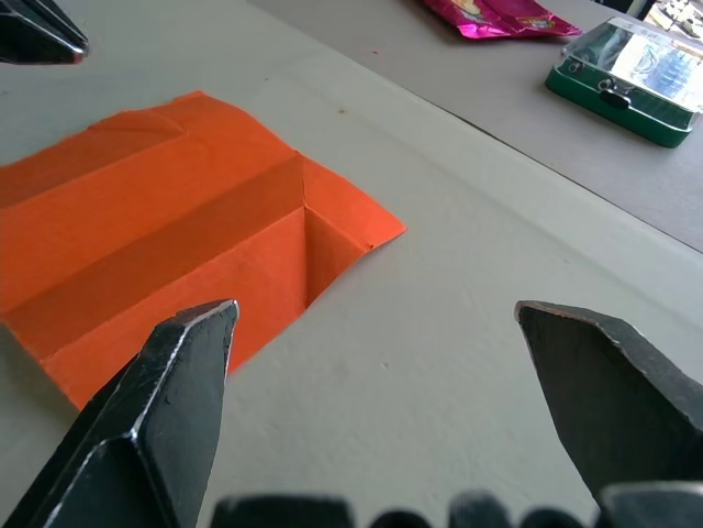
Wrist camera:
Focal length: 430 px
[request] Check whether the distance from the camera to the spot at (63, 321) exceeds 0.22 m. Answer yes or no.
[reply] No.
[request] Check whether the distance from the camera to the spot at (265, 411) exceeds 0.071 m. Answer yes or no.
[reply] Yes.
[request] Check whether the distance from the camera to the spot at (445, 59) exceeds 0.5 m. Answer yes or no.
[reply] No.
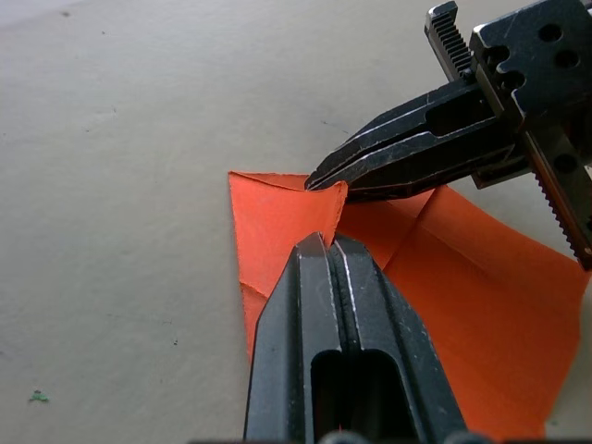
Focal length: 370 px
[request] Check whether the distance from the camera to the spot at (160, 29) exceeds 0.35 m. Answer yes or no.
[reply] No.
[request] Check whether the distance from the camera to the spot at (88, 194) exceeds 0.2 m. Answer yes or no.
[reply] No.
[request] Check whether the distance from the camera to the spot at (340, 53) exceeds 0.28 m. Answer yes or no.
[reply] No.
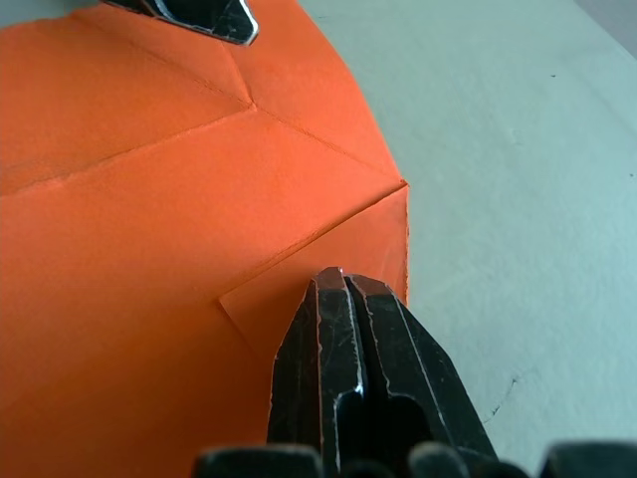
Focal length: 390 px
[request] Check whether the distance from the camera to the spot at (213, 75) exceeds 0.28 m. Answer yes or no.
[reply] No.
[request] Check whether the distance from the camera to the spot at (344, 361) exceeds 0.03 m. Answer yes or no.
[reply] Yes.
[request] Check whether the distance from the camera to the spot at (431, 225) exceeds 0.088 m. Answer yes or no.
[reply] Yes.
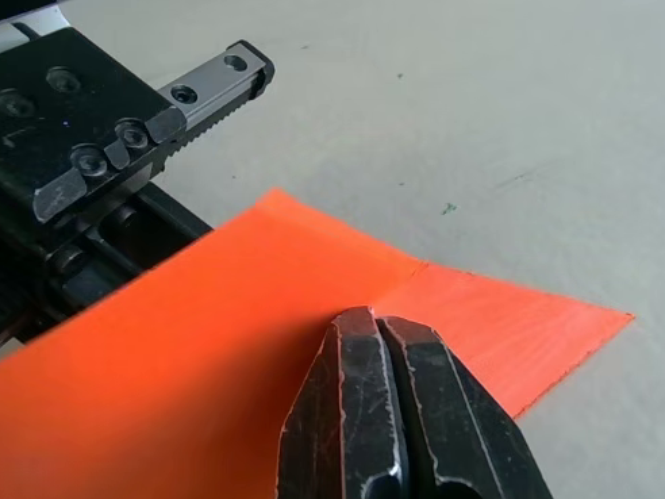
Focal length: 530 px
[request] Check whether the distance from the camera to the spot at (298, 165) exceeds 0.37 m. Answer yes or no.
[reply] No.
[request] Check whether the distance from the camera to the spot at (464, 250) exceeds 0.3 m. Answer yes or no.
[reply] No.
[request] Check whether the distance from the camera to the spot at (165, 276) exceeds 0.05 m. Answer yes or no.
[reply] Yes.
